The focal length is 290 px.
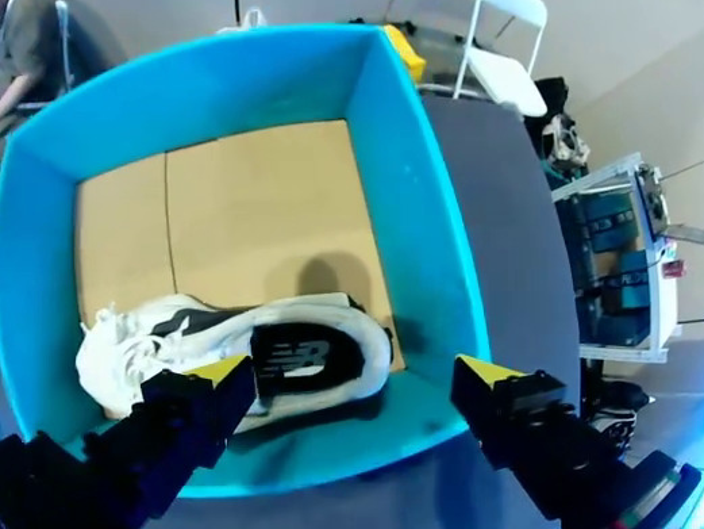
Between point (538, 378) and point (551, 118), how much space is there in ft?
5.205

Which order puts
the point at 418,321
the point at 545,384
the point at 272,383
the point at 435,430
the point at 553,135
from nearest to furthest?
the point at 545,384, the point at 435,430, the point at 272,383, the point at 418,321, the point at 553,135

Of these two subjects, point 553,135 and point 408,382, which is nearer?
point 408,382

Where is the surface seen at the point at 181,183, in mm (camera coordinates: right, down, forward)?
(-179, -84, 252)

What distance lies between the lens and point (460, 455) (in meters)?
0.281

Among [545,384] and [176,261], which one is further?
[176,261]

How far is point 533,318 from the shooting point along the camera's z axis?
1.079 feet

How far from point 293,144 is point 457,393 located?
0.909 feet

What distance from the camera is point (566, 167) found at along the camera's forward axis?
3.886 feet

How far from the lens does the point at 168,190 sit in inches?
9.79

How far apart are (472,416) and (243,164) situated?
28.8 cm

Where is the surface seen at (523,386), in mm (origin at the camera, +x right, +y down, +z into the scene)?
(51, 37, 68)

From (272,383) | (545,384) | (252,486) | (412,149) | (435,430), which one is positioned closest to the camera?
(545,384)

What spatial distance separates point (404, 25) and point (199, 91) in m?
1.744

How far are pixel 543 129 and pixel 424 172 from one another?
1.498m

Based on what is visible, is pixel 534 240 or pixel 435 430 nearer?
pixel 435 430

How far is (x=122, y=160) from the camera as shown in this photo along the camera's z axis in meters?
0.225

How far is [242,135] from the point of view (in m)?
0.271

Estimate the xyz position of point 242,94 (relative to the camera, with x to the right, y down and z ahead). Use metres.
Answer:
(-0.100, -0.154, 0.211)

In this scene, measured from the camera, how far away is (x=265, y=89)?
0.708 ft

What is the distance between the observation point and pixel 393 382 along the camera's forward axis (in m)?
0.250

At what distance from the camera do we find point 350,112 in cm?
27.6

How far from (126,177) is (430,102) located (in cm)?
40.0
